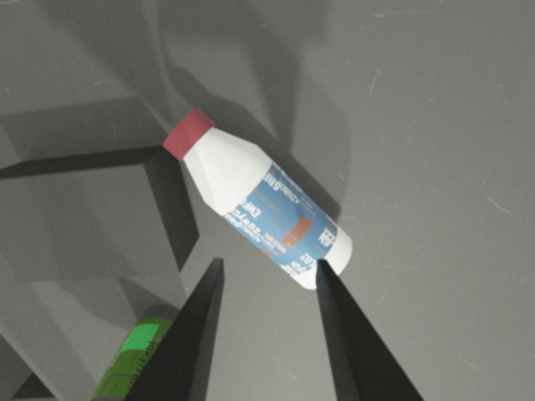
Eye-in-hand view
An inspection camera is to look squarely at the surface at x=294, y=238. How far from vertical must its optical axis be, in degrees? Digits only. 16
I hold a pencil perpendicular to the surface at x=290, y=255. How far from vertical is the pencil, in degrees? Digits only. 9
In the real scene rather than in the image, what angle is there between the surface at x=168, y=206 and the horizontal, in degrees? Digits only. 90
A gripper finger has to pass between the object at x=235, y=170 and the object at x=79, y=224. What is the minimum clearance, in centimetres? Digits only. 0.7
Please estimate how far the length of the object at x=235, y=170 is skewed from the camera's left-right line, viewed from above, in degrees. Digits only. 45
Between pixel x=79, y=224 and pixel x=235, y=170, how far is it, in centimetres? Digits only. 10.4
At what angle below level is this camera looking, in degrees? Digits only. 64
